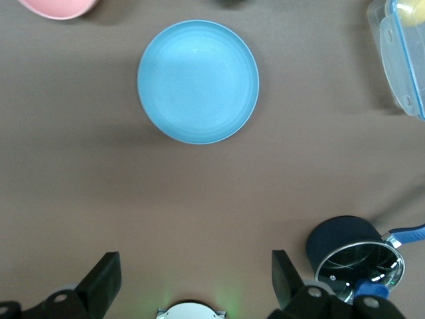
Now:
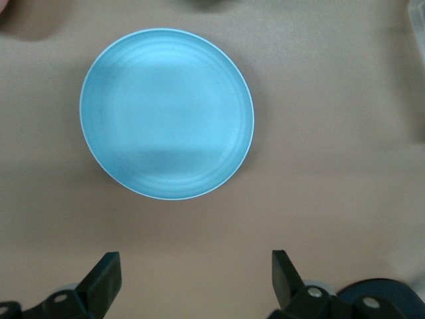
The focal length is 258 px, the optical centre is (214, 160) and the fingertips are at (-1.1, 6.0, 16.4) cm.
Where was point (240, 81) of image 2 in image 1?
[250, 58]
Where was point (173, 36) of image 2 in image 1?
[205, 25]
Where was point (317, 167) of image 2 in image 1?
[302, 124]
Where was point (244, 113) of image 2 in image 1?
[252, 82]
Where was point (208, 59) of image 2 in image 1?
[228, 43]
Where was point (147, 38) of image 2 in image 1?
[187, 26]
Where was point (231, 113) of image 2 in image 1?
[242, 82]
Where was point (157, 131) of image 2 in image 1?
[189, 94]
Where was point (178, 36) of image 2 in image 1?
[209, 25]
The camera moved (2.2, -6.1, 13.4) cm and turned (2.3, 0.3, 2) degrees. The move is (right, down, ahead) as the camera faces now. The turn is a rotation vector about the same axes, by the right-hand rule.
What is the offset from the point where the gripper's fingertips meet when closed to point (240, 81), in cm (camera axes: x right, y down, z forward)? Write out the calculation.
Same point in image 1: (250, 58)
Lens distortion: small, but the parallax is too slight for a reliable depth
Estimated depth: about 28.8 cm
Right of the camera = (x - centre x) * depth / focal length = (240 - 214) * 28.8 / 258 = 2.9 cm
Down from the camera = (y - centre y) * depth / focal length = (81 - 160) * 28.8 / 258 = -8.8 cm
Offset = (right, down, depth) - fingertips = (2.9, -8.8, 28.8) - (-1.1, 6.0, 16.4) = (4.0, -14.8, 12.4) cm
Between the fingers? no
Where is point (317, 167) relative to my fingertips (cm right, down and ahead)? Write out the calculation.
Same point in image 1: (302, 124)
Lens distortion: small
Without the rotation = (302, 124) rotated by (-2.3, -0.3, -2) degrees = (299, 132)
Shift in y = 132 - 167 = -35 px
Pixels from centre = 132 - 160 = -28 px
Depth = (focal length * move down - pixels from centre * move ahead) / shift = (258 * (-6.1) - (-28) * 13.4) / (-35) = (-1573.8 - (-375.2)) / (-35) = -1198.6 / (-35) = 34.2 cm
Right of the camera: about 13.9 cm
Down from the camera: about 0.9 cm
Offset = (right, down, depth) - fingertips = (13.9, 0.9, 34.2) - (-1.1, 6.0, 16.4) = (15.0, -5.1, 17.8) cm
Between the fingers? no
